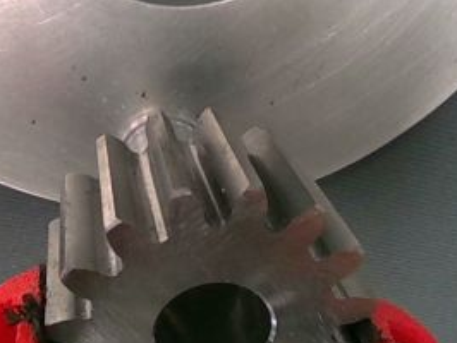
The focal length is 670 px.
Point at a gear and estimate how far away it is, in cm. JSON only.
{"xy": [200, 266], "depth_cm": 7.7}
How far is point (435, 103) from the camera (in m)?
0.123
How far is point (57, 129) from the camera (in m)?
0.120
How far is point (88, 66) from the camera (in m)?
0.114
